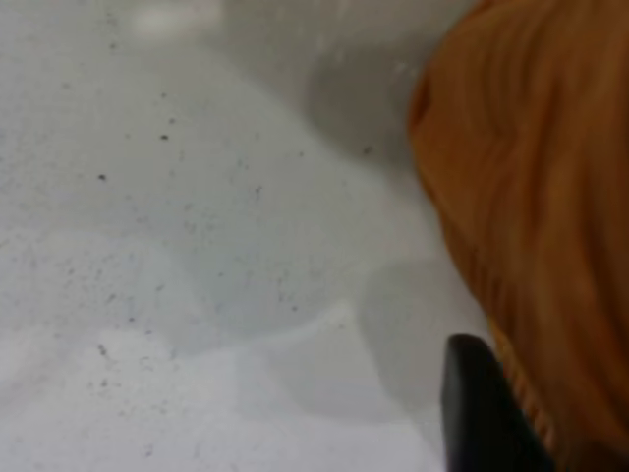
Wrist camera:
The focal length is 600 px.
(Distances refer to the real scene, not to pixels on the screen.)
### So how far is pixel <394, 110> from pixel <130, 453>?
4.7 inches

### Tell me the distance from the viewpoint to pixel <1, 208>.
5.1 inches

### Camera-to-pixel <215, 19> range?
5.2 inches

### How far away from the viewer does pixel <401, 19> sit?
5.8 inches

### Can you tell how far pixel <2, 340> is from the camera?
5.6 inches

### How far off is pixel <20, 67> from pixel <215, 19>?
1.6 inches

### What's the 3D distance pixel <2, 340> to pixel <1, 208>?
1.3 inches

### How far does the camera sit from pixel <130, 453>?
6.8 inches

